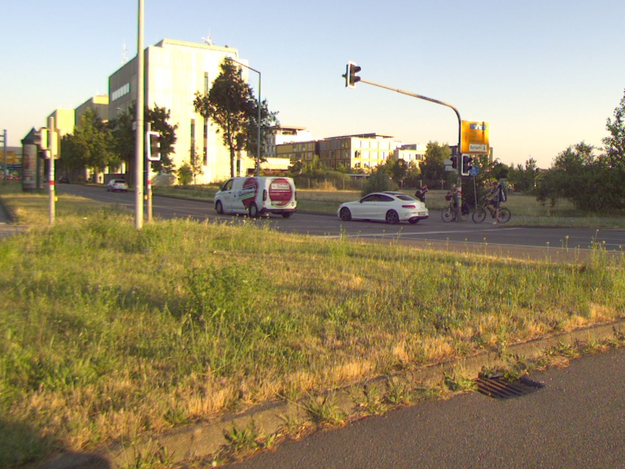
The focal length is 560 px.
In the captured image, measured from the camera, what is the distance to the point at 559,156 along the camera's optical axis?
98.6ft

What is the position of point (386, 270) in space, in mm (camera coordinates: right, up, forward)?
(1101, -511, 8319)

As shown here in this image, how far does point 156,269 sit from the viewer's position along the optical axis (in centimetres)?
821

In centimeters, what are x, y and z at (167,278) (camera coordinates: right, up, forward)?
(-180, -51, 753)

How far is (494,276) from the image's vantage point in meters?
7.60

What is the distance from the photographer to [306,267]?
8757mm

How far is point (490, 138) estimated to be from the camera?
2575cm

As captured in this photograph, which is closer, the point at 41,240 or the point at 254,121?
the point at 41,240

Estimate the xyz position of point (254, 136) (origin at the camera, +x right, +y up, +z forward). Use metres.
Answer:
(-4.63, 7.79, 46.74)

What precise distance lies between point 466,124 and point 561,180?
26.2ft

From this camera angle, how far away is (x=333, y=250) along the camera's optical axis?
30.5ft

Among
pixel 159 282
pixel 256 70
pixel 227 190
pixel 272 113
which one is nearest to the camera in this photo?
pixel 159 282

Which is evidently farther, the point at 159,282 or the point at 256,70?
the point at 256,70

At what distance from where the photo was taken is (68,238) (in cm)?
1187

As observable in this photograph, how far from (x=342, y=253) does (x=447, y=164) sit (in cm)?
1835

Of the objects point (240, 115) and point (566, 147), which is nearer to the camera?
point (566, 147)

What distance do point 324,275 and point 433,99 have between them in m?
18.1

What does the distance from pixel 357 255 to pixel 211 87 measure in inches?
1414

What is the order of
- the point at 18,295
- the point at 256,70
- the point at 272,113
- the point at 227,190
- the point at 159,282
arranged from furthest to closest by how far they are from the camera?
the point at 272,113
the point at 256,70
the point at 227,190
the point at 159,282
the point at 18,295

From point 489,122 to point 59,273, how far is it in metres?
22.6

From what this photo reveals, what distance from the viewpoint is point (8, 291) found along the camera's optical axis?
710cm

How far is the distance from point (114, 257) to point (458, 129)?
18956 mm

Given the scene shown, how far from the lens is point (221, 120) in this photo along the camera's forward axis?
47.0 metres
